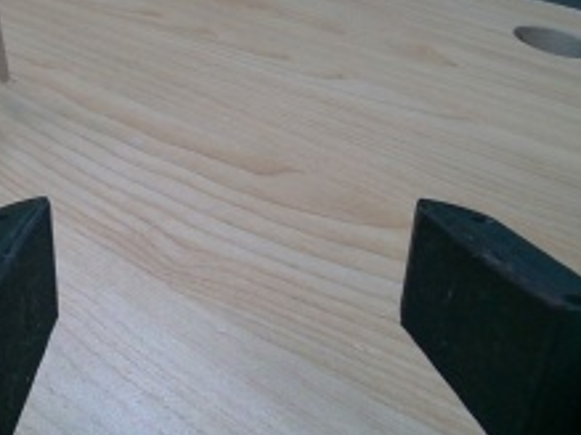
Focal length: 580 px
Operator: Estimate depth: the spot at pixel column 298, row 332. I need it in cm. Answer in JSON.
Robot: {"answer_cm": 17}
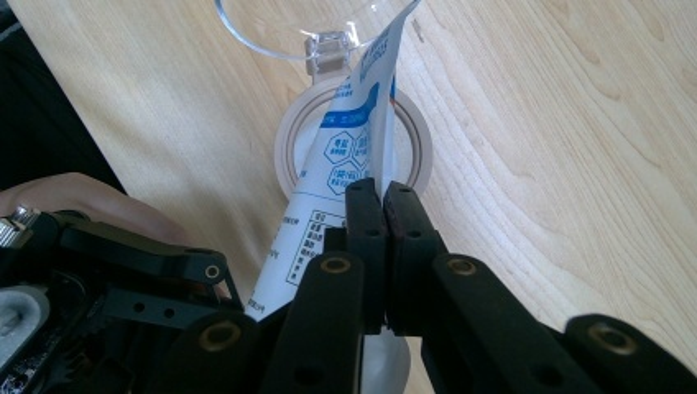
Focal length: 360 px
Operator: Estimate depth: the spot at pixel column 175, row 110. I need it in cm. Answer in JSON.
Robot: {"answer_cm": 26}
